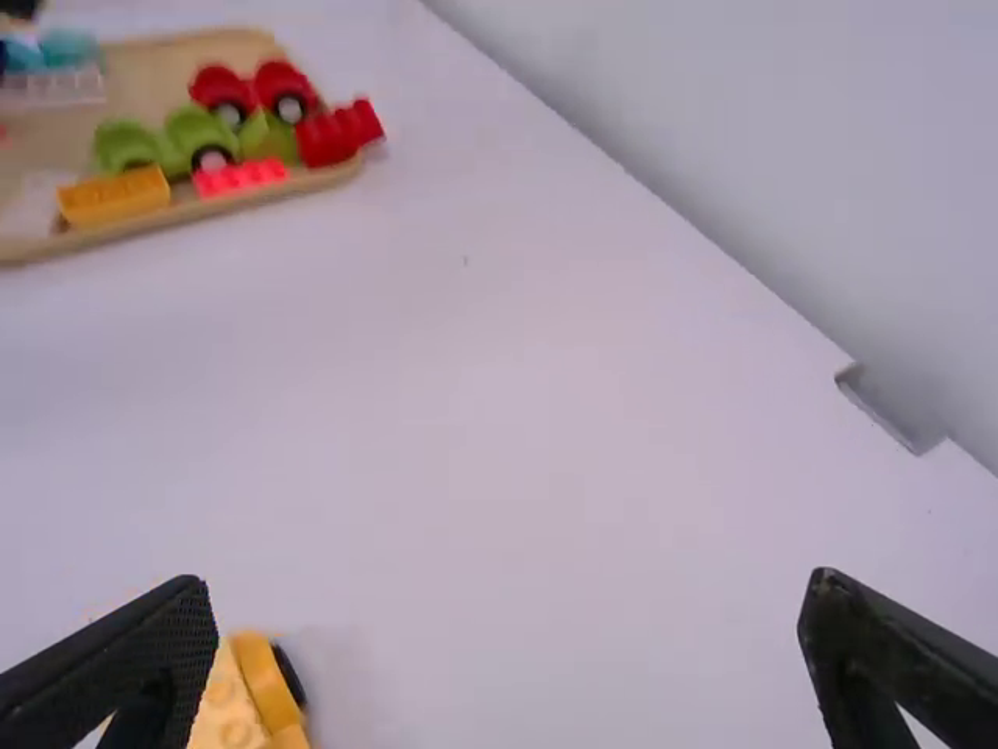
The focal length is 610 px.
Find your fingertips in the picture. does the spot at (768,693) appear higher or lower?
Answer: The spot at (768,693) is lower in the picture.
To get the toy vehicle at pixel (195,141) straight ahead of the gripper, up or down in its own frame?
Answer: You'd move up.
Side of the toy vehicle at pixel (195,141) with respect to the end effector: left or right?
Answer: The toy vehicle at pixel (195,141)? left.
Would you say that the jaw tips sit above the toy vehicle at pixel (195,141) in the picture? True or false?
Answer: False.
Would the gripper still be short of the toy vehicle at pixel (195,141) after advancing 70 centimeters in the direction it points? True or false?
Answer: False.
